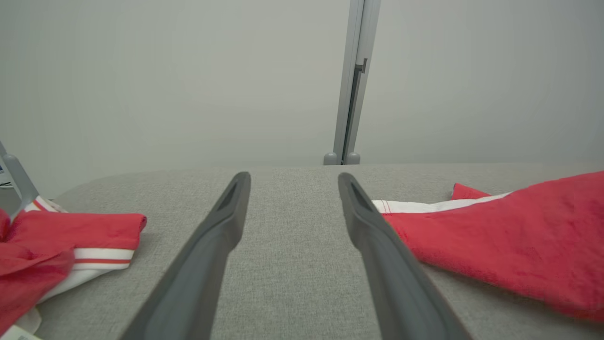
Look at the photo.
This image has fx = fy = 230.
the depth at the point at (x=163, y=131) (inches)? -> Around 24.4 in.
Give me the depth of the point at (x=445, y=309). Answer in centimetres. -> Around 5.3 cm.
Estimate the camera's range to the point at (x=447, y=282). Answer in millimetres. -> Around 194 mm.
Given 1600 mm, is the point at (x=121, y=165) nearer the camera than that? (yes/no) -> Yes.
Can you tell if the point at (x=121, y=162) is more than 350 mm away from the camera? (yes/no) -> Yes.
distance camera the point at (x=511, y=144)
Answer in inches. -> Around 27.9 in.
